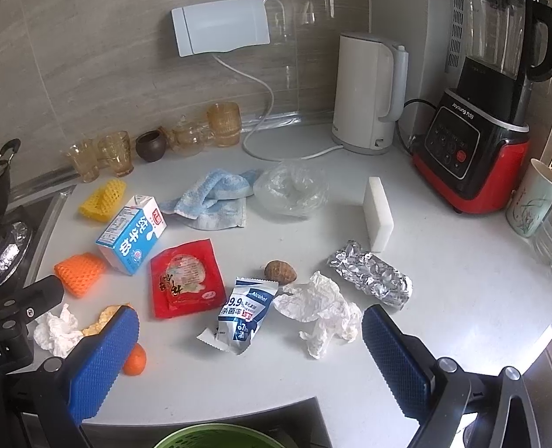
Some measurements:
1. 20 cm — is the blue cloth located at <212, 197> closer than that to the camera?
no
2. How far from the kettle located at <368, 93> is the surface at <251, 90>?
About 26.8 cm, straight-line.
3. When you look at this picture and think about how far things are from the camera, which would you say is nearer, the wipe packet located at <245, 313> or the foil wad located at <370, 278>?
The wipe packet.
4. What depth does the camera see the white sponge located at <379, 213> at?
33.6 cm.
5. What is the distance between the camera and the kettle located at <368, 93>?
The kettle located at <368, 93> sits about 46.5 cm away.
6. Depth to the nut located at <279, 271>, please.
31.9 cm from the camera.
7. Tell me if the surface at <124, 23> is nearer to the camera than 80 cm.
yes
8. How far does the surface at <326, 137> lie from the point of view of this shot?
About 61.3 cm from the camera.
